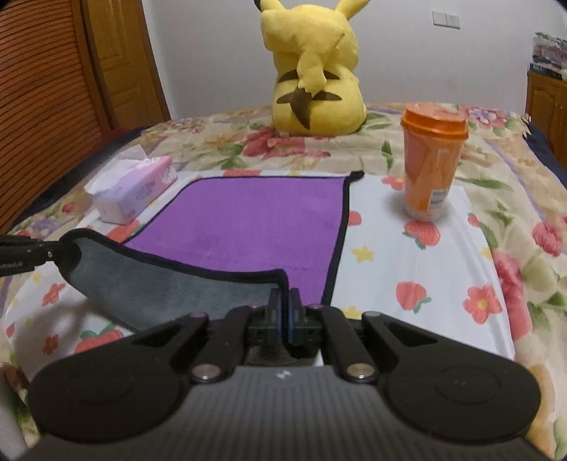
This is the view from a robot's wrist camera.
> Depth reading at the spot at pixel (341, 153), in cm?
51.1
> Determine whether the spot at pixel (243, 341) is located at a distance greater than 3 cm from the camera.
Yes.
> Camera distance of the spot at pixel (402, 21), in cm?
99.9
